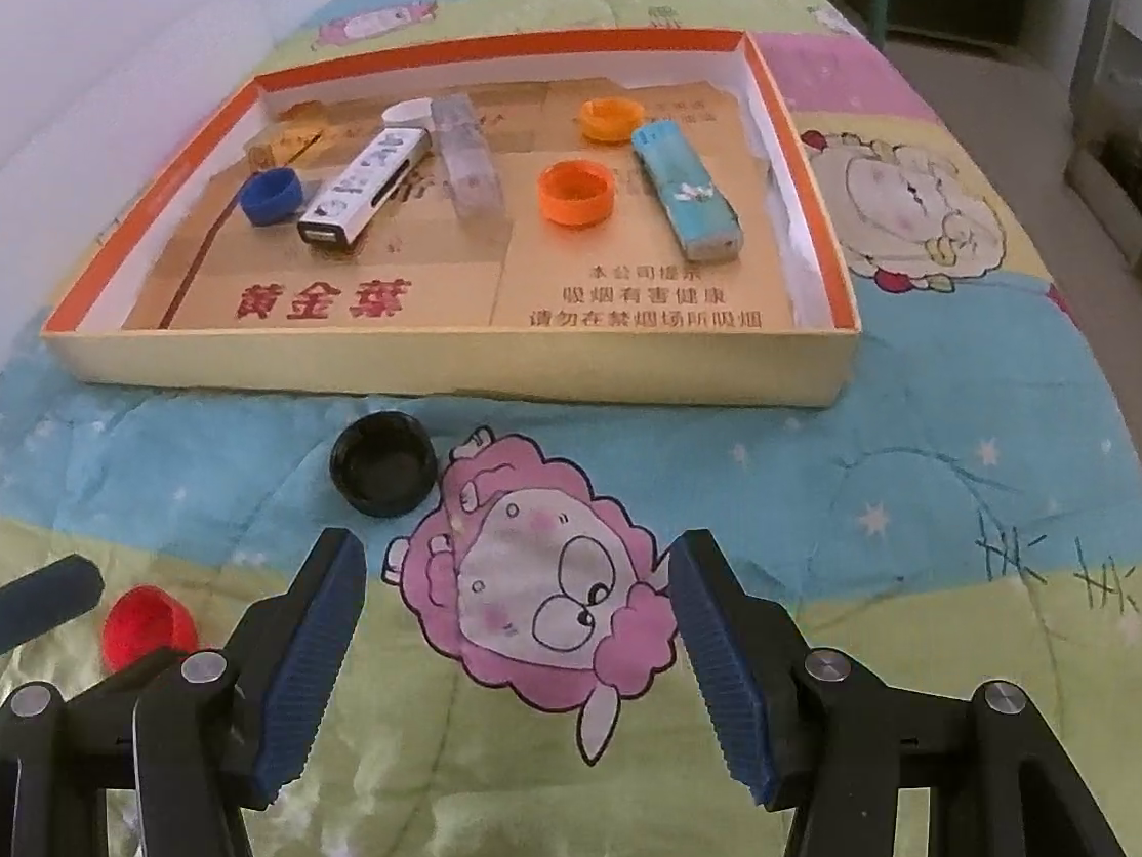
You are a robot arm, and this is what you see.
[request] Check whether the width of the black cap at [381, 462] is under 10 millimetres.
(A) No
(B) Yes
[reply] (A)
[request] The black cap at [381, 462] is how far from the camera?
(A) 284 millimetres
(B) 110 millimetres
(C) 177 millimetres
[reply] (C)
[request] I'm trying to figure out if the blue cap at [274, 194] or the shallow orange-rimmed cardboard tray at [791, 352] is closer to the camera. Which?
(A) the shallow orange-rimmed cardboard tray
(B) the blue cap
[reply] (A)
